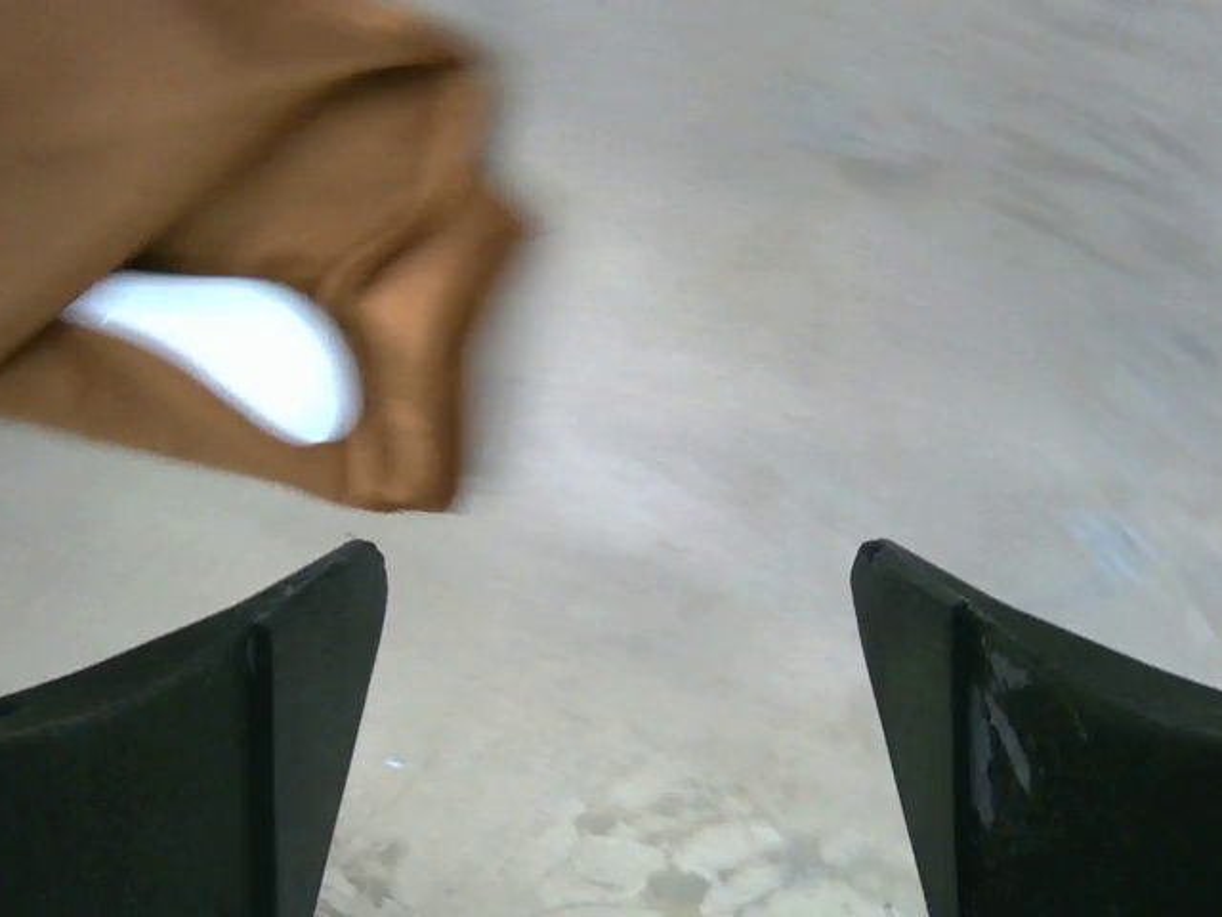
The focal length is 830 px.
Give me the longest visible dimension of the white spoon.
0.072 m
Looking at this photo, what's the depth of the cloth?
0.206 m
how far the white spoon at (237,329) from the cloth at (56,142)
0.061 m
